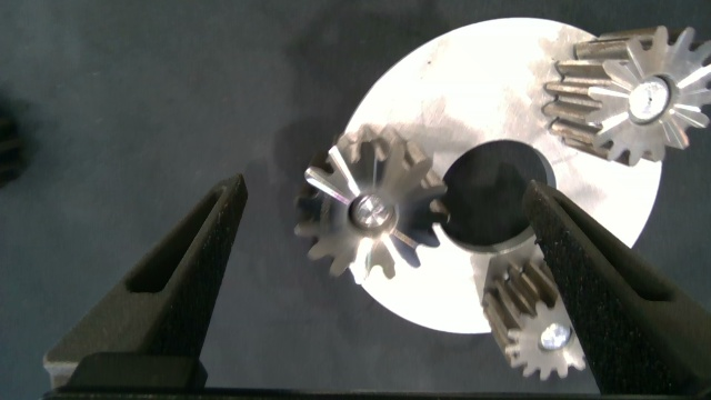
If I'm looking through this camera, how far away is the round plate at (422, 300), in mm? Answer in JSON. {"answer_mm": 173}
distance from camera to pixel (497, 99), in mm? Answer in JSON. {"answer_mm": 141}
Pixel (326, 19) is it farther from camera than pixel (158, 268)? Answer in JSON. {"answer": true}
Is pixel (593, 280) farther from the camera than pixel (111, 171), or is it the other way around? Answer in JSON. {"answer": "pixel (111, 171)"}
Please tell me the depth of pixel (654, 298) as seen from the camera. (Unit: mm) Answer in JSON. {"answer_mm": 80}
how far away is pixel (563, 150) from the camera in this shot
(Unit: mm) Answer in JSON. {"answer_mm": 150}
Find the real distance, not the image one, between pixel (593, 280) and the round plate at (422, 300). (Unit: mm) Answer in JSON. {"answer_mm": 95}
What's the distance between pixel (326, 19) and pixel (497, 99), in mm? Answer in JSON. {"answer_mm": 72}
